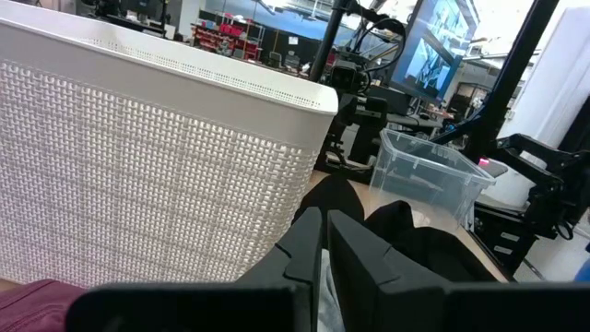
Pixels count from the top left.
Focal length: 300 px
- tool tip to the maroon cloth @ (37, 304) (inches): 10
